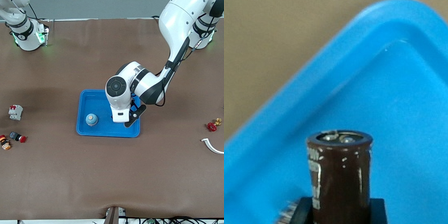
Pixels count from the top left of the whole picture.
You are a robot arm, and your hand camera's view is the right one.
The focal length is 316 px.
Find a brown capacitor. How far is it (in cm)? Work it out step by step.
Location: (340, 201)
Edges: (312, 205), (369, 205)
Size in pixels = 369 - 312 = 57 px
Real size ≈ 2.4 cm
Distance = focal length × real size / size in pixels = 316 × 2.4 / 57 = 13.3 cm
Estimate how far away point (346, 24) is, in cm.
23.5
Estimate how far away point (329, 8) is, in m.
0.236
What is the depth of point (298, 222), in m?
0.135
